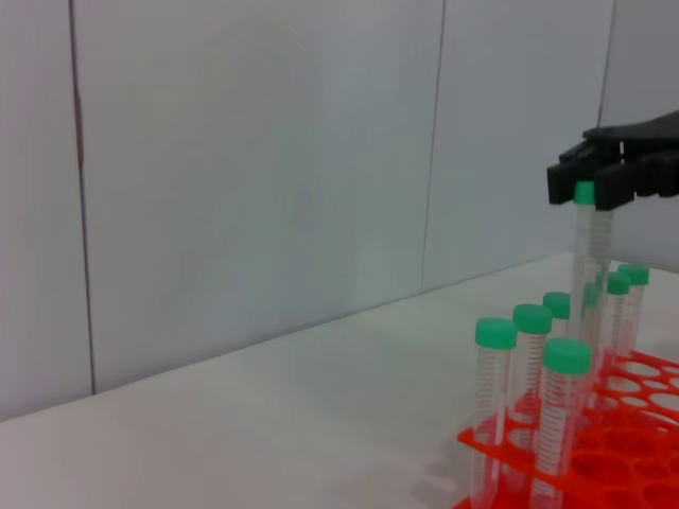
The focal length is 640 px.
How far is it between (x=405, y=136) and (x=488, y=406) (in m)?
0.399

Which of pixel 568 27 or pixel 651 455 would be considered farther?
pixel 568 27

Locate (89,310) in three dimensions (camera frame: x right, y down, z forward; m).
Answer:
(-0.185, 0.040, 0.497)

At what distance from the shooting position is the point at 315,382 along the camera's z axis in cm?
53.3

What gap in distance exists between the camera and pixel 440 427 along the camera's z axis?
0.471 meters

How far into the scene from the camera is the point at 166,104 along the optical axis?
49.6 centimetres

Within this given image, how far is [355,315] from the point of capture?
0.690 m

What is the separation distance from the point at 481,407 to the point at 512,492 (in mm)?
50

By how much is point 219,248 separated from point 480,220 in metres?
0.385

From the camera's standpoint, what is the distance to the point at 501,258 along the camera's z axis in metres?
0.872

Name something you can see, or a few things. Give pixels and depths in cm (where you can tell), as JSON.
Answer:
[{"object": "rack", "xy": [605, 451], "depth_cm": 34.6}, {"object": "tube", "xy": [589, 249]}]

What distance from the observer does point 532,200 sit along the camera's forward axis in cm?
88.8

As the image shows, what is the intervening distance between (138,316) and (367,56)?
1.056 feet

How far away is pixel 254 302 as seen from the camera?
0.601m

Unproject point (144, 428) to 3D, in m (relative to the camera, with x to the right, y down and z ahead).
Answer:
(-0.130, 0.120, 0.453)

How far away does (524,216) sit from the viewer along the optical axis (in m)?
0.885

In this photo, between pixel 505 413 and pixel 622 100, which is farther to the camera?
pixel 622 100

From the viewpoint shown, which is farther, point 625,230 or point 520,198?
point 625,230
